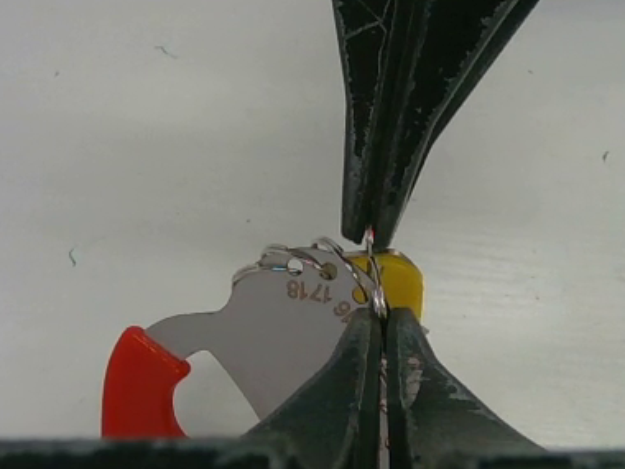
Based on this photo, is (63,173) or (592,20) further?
(592,20)

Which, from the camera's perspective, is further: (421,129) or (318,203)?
(318,203)

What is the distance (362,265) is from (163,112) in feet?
0.716

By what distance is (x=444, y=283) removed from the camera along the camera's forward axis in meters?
0.265

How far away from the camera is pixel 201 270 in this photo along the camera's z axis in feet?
0.922

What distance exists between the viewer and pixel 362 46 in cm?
12.0

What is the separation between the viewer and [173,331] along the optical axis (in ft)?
0.555

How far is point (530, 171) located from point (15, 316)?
0.763 feet

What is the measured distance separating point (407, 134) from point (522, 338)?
0.484 feet

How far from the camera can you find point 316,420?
0.084 meters

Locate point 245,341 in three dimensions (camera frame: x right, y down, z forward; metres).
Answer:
(-0.016, 0.026, 0.162)

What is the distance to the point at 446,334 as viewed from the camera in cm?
25.1

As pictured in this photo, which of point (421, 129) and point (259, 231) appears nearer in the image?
point (421, 129)

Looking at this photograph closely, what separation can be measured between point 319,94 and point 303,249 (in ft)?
0.649

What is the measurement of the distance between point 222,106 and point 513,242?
16.4 cm

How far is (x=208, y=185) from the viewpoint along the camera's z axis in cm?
30.8

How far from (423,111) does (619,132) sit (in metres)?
0.223

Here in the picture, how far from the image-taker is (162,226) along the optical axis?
0.975 feet

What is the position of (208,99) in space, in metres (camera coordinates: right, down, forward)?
(-0.053, -0.070, 0.342)

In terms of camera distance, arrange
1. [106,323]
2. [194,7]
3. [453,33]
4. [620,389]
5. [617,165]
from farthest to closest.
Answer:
1. [194,7]
2. [617,165]
3. [106,323]
4. [620,389]
5. [453,33]

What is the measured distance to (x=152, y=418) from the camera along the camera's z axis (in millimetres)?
173

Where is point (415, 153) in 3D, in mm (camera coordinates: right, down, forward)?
(22, -17, 133)

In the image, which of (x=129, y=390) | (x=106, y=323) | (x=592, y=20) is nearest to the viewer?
(x=129, y=390)
